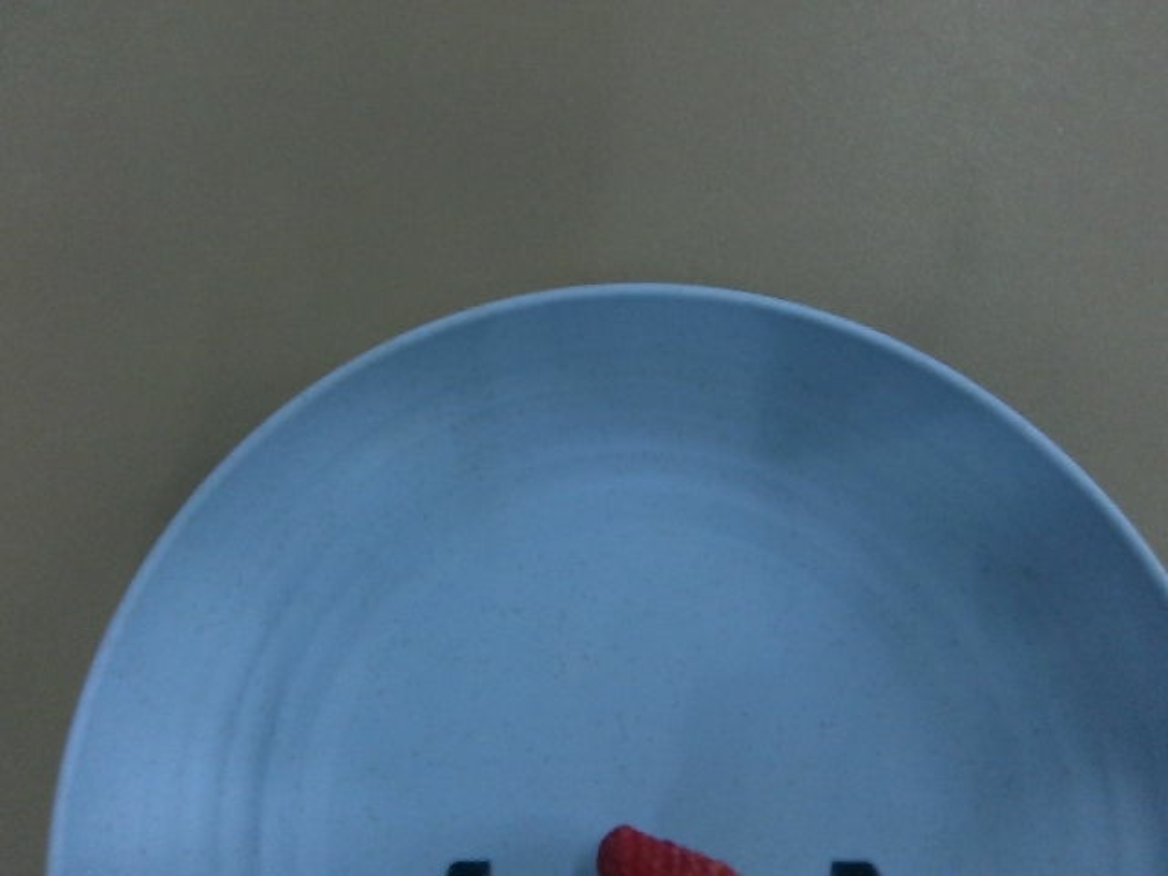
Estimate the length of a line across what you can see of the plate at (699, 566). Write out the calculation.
Real span ~ 11.4 cm
Opposite edges: (609, 287), (609, 825)
Apparent span = 825 - 287 = 538 px
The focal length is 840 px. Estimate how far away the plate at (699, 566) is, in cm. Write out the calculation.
Distance = focal length * real span / apparent span = 840 * 11.4 / 538 = 17.8 cm
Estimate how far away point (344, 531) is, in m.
0.181
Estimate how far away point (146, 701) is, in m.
0.167
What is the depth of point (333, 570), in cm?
18.2
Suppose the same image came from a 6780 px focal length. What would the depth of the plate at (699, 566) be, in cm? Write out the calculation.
Distance = focal length * real span / apparent span = 6780 * 11.4 / 538 = 143.7 cm
